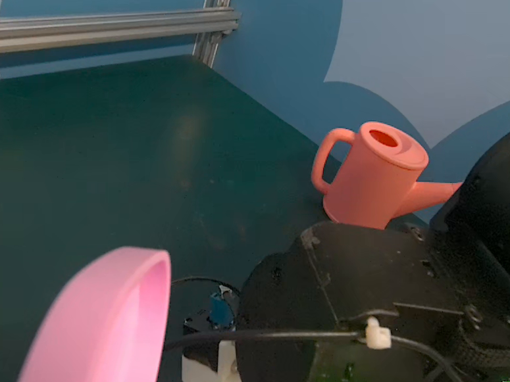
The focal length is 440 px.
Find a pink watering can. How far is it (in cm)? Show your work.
Pixel: (376, 189)
Opposite edges: (323, 194), (424, 150)
Span in the image = √((424 − 323)² + (194 − 150)²) = 110 px
True span ≈ 13.3 cm
Depth = focal length × true span / span in the image = 440 × 13.3 / 110 = 53.2 cm
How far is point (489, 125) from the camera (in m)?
0.603
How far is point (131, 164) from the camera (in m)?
0.555
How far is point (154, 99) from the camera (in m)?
0.683
